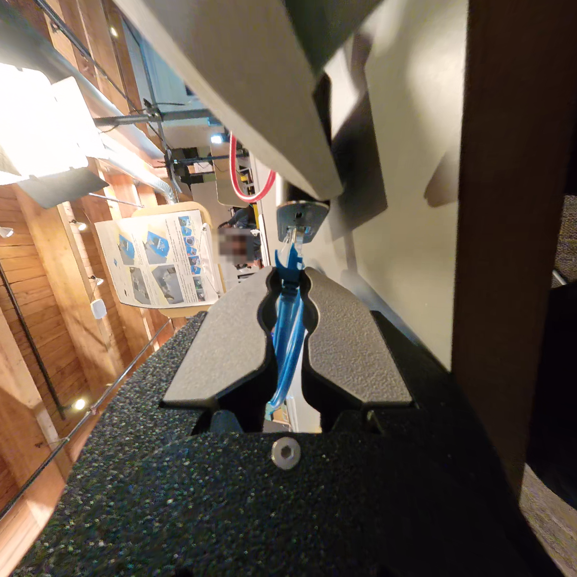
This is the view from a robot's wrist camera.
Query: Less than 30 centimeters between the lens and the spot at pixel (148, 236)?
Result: No
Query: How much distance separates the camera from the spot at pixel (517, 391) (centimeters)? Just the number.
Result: 7.5
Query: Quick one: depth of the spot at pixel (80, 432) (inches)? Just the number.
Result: 123.0
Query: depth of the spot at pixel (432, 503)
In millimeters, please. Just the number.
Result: 43
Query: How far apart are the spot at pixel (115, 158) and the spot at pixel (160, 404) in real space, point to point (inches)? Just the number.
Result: 196.6
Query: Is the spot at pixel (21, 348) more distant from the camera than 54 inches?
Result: Yes
